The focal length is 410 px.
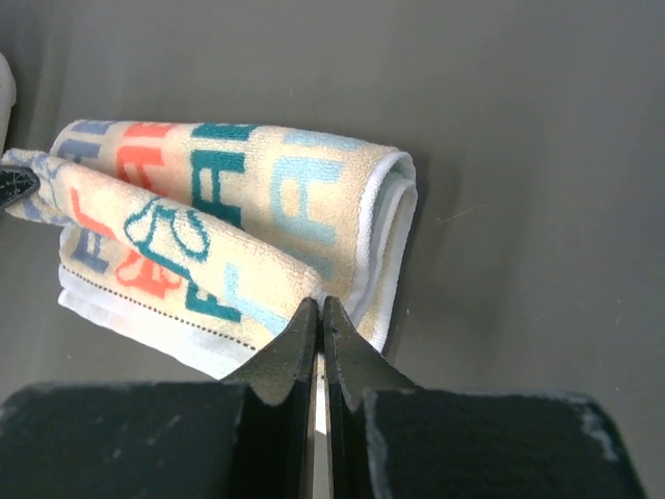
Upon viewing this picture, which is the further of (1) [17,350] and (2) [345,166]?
(1) [17,350]

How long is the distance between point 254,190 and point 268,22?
0.114m

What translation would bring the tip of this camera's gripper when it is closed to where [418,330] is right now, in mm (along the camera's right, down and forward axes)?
(39, 11, 29)

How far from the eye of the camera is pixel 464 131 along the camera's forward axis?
174 millimetres

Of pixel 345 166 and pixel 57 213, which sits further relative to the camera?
pixel 57 213

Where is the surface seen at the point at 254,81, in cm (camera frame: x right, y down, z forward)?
(-4.9, -10.2, 22.7)

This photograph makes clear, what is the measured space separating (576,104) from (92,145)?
25.5cm

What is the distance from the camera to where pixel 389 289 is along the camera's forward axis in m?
0.179

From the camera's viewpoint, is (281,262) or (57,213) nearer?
(281,262)

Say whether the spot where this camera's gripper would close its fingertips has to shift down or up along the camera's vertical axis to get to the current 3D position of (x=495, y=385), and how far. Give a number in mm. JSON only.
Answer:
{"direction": "down", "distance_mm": 31}

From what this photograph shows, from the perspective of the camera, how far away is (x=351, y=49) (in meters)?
0.200

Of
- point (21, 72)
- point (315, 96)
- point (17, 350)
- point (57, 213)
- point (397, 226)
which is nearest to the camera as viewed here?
point (397, 226)

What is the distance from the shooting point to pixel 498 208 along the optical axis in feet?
0.545

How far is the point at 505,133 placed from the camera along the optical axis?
166 mm

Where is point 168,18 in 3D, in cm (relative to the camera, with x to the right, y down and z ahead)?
(-11.6, -16.5, 26.6)

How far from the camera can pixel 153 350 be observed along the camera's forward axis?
253 mm

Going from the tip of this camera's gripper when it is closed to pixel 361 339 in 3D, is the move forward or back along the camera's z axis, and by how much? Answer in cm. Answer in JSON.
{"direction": "back", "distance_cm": 4.6}

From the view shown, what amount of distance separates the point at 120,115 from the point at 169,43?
0.065m

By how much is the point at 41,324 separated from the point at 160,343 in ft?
0.518

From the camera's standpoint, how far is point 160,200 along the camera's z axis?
0.182 m

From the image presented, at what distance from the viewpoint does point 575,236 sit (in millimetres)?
153

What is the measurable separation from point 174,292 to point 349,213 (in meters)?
0.121

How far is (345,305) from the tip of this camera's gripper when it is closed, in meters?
0.018

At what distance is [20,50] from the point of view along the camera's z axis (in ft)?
1.231

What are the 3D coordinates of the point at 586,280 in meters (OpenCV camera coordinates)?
(0.094, 0.008, 0.150)

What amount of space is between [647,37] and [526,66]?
0.040m

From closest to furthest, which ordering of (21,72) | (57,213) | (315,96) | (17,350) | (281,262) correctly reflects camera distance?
(281,262)
(315,96)
(57,213)
(17,350)
(21,72)
